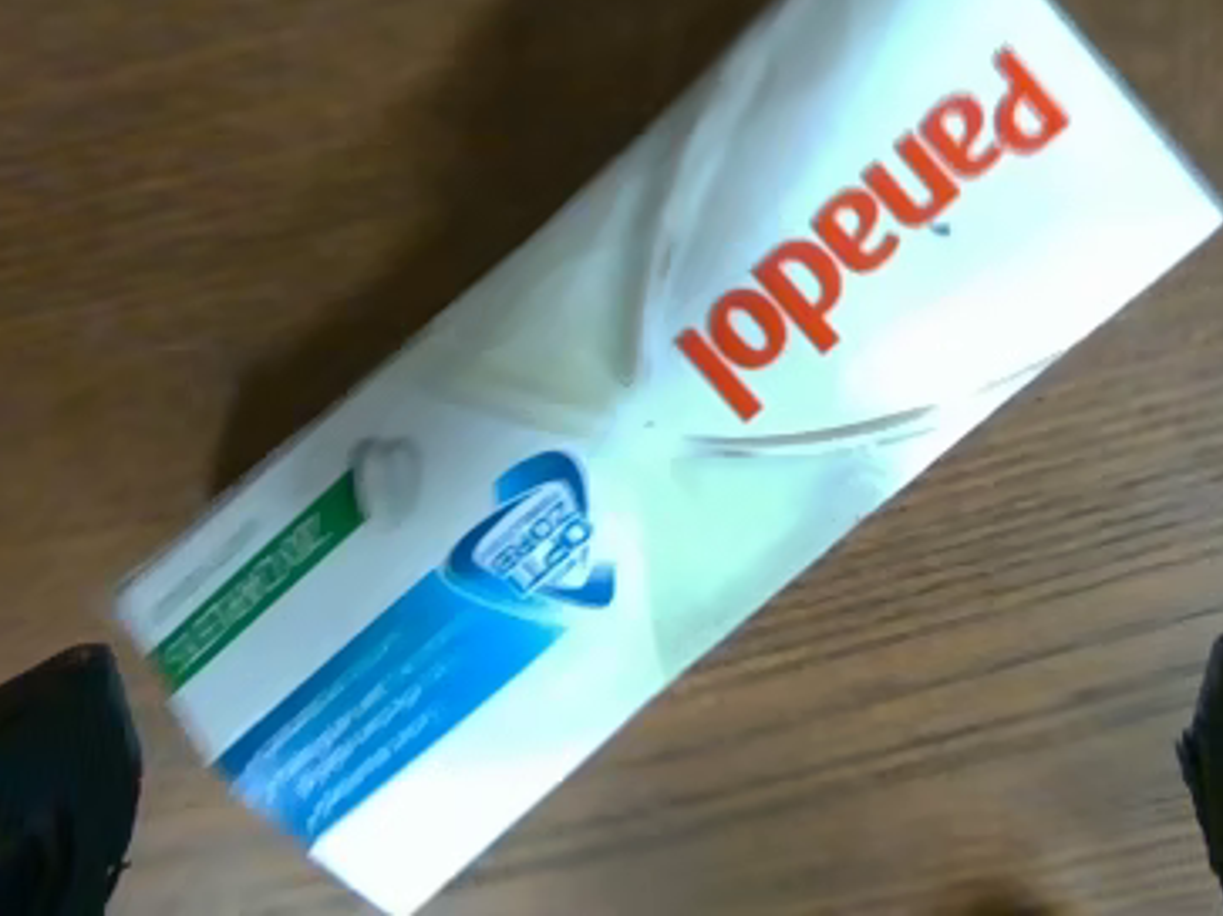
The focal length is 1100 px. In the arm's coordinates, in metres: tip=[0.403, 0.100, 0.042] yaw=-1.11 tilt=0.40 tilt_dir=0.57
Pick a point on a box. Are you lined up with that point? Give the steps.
Box: pixel (907, 197)
Spot straight below the gripper: (674, 607)
Offset right in the picture ≈ 0.024 m
Offset up in the picture ≈ 0.045 m
Picture right, in the arm's axes = (cos(yaw), sin(yaw)) = (cos(-1.11), sin(-1.11)) = (0.445, -0.896)
Picture up, in the arm's axes = (-sin(yaw), cos(yaw)) = (0.896, 0.445)
Move = offset right × picture right + offset up × picture up = 0.024 × (0.445, -0.896) + 0.045 × (0.896, 0.445) = (0.051, -0.001) m
New position = tip + move = (0.403, 0.100) + (0.051, -0.001) = (0.454, 0.099) m
Distance to move = √(0.051² + (-0.001)²) = 0.051 m
Lined up (within 0.02 m)? 0.051 ≥ 0.02, so no
